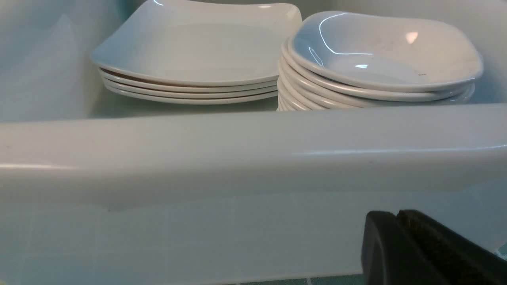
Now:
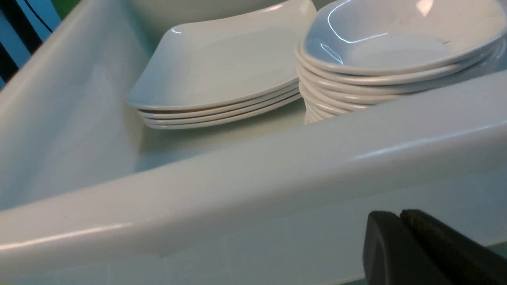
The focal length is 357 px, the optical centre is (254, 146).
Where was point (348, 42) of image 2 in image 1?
[333, 52]
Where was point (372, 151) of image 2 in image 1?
[352, 146]
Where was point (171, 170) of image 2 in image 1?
[140, 122]
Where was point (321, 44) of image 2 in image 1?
[309, 47]
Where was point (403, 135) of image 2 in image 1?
[384, 139]
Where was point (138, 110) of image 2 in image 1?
[100, 68]
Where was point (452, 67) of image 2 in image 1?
[427, 95]
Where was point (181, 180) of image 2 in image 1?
[149, 134]
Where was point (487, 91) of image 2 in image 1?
[465, 117]
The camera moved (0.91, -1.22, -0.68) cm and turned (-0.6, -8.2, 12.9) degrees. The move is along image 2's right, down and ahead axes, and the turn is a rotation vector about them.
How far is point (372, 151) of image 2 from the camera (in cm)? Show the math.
Match in image 1: (352, 146)
Lens distortion: small
With the camera's turn undone = (352, 146) rotated by (0.6, 8.2, -12.9) degrees = (406, 113)
Shift in y = 113 − 151 = -38 px
Pixels from centre = 113 − 146 = -33 px
Depth = (focal length × move down − pixels from centre × move ahead) ÷ shift = (357 × (-1.22) − (-33) × (-0.68)) ÷ (-38) = (-435.54 − 22.44) ÷ (-38) = -457.98 ÷ (-38) = 12.1 cm
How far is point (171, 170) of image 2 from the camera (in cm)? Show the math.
Match in image 1: (140, 122)
Lens distortion: small
With the camera's turn undone = (140, 122) rotated by (0.6, 8.2, -12.9) degrees = (191, 139)
Shift in y = 139 − 170 = -31 px
Pixels from centre = 139 − 146 = -7 px
Depth = (focal length × move down − pixels from centre × move ahead) ÷ shift = (357 × (-1.22) − (-7) × (-0.68)) ÷ (-31) = (-435.54 − 4.76) ÷ (-31) = -440.3 ÷ (-31) = 14.2 cm
